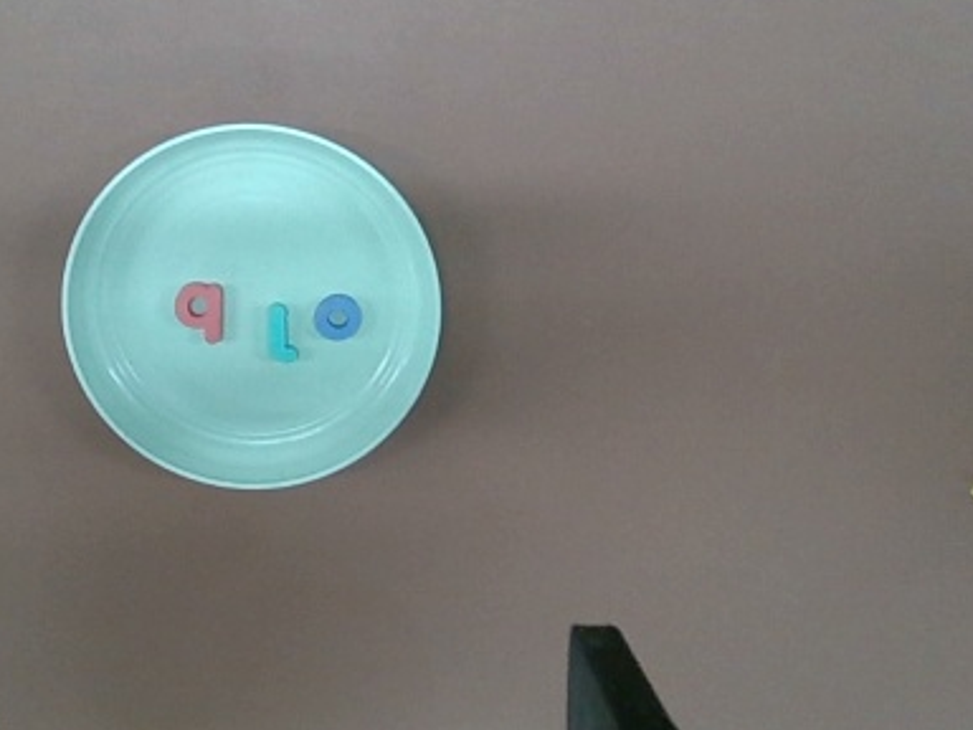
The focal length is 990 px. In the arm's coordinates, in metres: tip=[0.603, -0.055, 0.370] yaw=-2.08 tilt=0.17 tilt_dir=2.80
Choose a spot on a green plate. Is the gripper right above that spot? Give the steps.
Green plate: at (272, 216)
Where the gripper would land: (303, 218)
Gap right in the picture ≈ -0.017 m
Gap up in the picture ≈ 0.001 m
Picture right, in the arm's axes = (cos(yaw), sin(yaw)) = (cos(-2.08), sin(-2.08)) = (-0.487, -0.873)
Picture up, in the arm's axes = (-sin(yaw), cos(yaw)) = (0.873, -0.487)
Move = gap right × picture right + gap up × picture up = -0.017 × (-0.487, -0.873) + 0.001 × (0.873, -0.487) = (0.009, 0.014) m
Goal = tip + move = (0.603, -0.055) + (0.009, 0.014) = (0.612, -0.041) m
Distance to move = √(0.009² + 0.014²) = 0.017 m
Lined up (within 0.02 m)? 0.017 < 0.02, so yes
